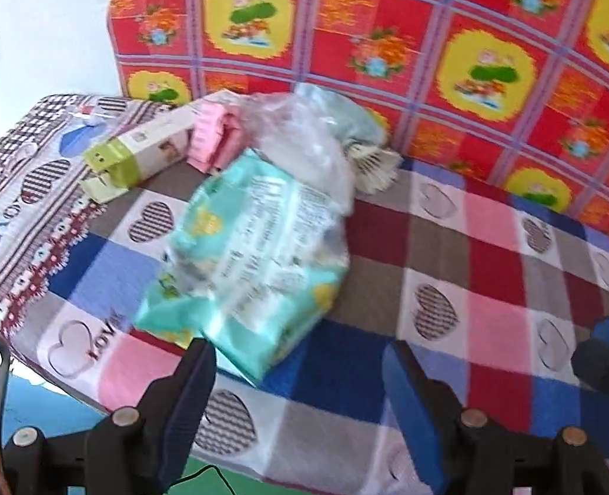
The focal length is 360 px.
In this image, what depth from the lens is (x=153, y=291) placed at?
249 mm

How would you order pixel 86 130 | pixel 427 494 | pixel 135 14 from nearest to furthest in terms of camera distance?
pixel 427 494
pixel 135 14
pixel 86 130

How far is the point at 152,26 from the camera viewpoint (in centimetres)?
38.9

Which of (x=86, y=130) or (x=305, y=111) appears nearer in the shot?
(x=305, y=111)

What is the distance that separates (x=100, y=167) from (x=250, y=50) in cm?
23.3

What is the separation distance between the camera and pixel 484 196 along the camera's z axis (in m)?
0.431

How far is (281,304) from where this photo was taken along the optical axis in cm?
25.8

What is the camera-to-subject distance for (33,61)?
1.528 feet

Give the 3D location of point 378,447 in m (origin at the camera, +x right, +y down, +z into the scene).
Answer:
(0.057, 0.151, 0.239)

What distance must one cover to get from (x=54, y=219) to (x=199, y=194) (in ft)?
0.613

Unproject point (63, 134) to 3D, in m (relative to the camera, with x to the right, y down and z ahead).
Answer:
(-0.363, -0.173, 0.436)

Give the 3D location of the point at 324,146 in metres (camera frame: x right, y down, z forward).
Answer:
(0.020, -0.098, 0.340)

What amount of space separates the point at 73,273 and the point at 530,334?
465 mm

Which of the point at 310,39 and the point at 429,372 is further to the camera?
the point at 310,39

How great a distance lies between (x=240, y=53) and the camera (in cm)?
41.0

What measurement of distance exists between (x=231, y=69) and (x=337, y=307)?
1.110 feet

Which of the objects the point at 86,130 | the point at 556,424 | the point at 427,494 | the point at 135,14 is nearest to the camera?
the point at 427,494

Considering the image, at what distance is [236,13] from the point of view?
14.37 inches

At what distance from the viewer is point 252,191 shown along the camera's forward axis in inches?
13.27

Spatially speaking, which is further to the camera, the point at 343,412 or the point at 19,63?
the point at 19,63

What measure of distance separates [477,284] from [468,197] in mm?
134

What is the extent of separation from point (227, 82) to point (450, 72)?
29.0 cm

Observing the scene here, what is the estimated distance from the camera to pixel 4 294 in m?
0.271
